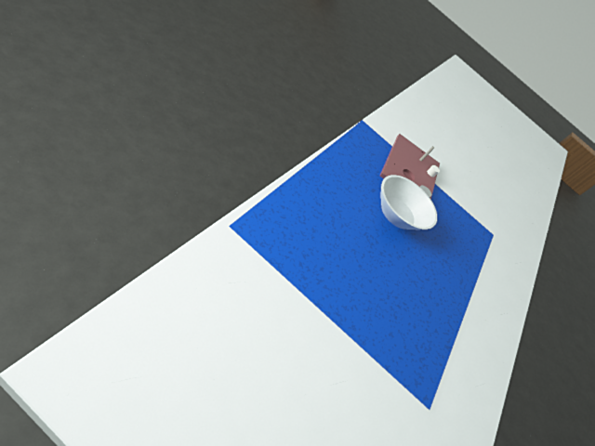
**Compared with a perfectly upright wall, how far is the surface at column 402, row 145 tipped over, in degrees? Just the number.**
90

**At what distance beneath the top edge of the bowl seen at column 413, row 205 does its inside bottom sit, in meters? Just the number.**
0.038

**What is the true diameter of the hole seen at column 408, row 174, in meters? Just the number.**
0.035

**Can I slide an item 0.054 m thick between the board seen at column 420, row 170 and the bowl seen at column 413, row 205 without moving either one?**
nope

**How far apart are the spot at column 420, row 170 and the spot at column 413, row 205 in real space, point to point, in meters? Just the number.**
0.156

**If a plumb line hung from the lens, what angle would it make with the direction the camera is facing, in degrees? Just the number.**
48

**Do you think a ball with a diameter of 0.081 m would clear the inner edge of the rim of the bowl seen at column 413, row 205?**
yep

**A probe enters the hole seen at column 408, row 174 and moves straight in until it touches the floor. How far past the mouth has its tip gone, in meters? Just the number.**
0.009

